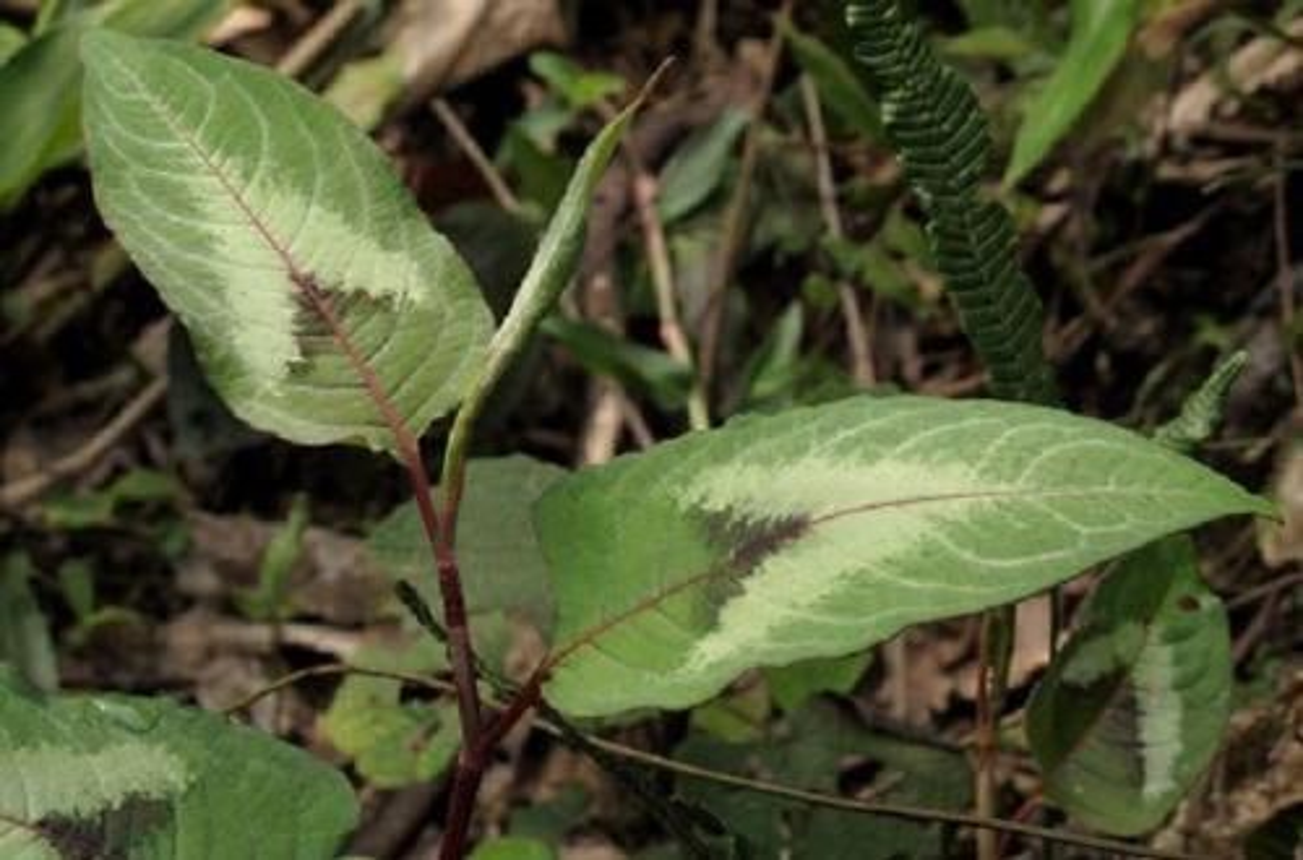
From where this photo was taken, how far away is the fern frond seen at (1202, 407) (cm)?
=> ~49.3 cm.
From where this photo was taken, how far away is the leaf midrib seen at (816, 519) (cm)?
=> ~43.7 cm.
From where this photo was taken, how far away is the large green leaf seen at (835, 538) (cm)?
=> ~43.4 cm.
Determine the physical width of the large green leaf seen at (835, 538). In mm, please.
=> ~36 mm.
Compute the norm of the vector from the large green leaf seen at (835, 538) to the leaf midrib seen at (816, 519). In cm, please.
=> ~0.4 cm.
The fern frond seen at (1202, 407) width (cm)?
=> ~0.7 cm.
